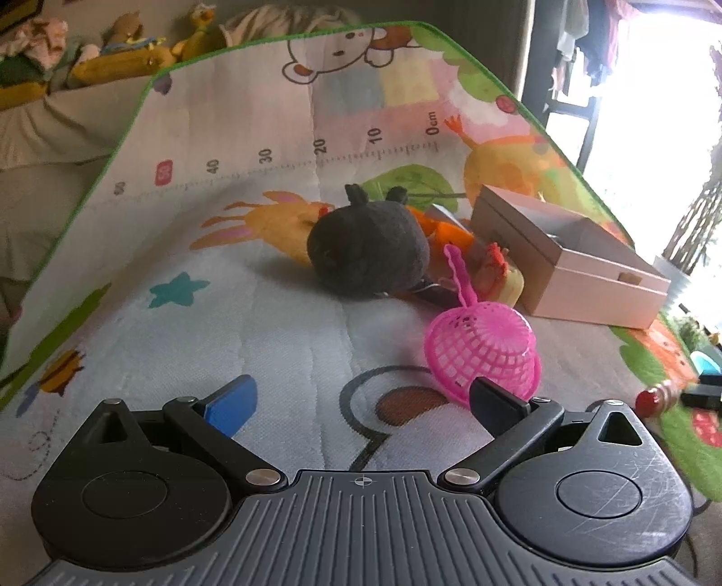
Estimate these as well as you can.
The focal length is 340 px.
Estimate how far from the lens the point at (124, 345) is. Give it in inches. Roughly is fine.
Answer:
6 in.
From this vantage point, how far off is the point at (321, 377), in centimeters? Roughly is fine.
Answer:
18 cm.
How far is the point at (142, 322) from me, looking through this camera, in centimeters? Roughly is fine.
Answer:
18 cm.
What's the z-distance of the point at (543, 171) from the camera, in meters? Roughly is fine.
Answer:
0.52 m.
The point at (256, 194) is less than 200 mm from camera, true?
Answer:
No.
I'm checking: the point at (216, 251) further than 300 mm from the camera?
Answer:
No.
